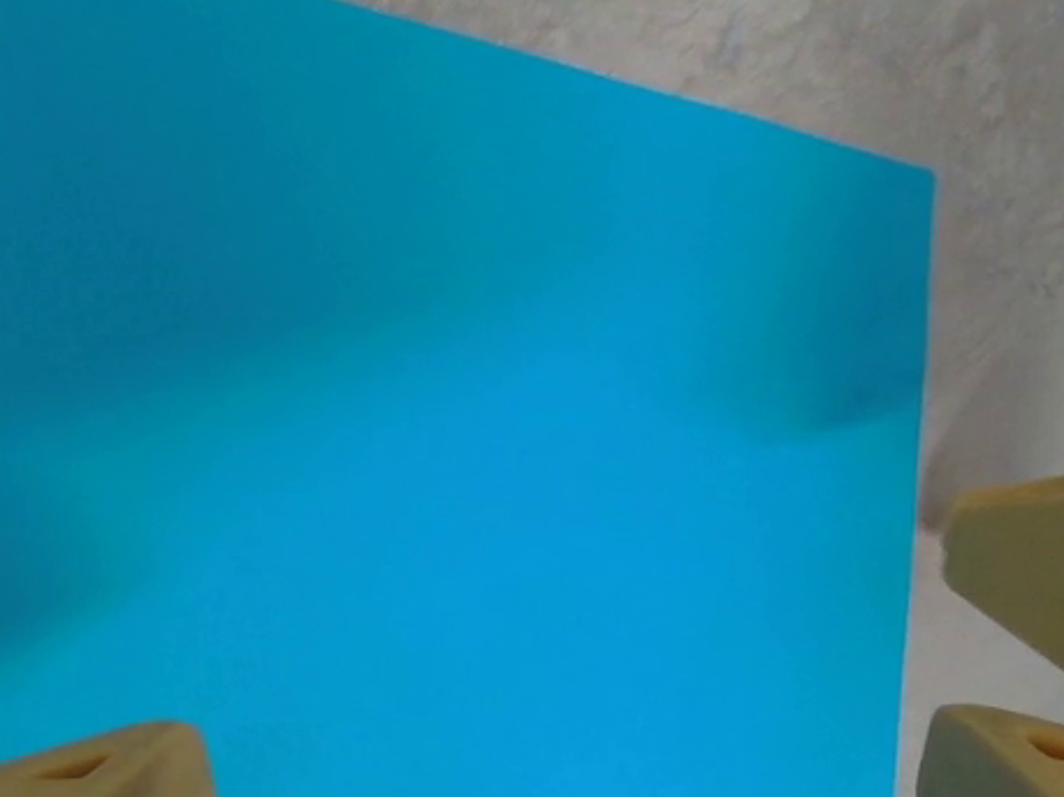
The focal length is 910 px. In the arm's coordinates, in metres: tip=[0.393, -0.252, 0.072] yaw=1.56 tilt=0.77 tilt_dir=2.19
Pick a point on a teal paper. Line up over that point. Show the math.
Teal paper: at (453, 385)
Going straight down, the gripper lands at: (343, 641)
Gap right in the picture ≈ 0.018 m
Gap up in the picture ≈ 0.038 m
Picture right, in the arm's axes = (cos(yaw), sin(yaw)) = (cos(1.56), sin(1.56)) = (0.011, 1.000)
Picture up, in the arm's axes = (-sin(yaw), cos(yaw)) = (-1.000, 0.011)
Move = gap right × picture right + gap up × picture up = 0.018 × (0.011, 1.000) + 0.038 × (-1.000, 0.011) = (-0.038, 0.018) m
Target = tip + move = (0.393, -0.252) + (-0.038, 0.018) = (0.355, -0.234) m
Distance to move = √((-0.038)² + 0.018²) = 0.042 m
Lined up to begin with (within 0.02 m)? 0.042 ≥ 0.02, so no
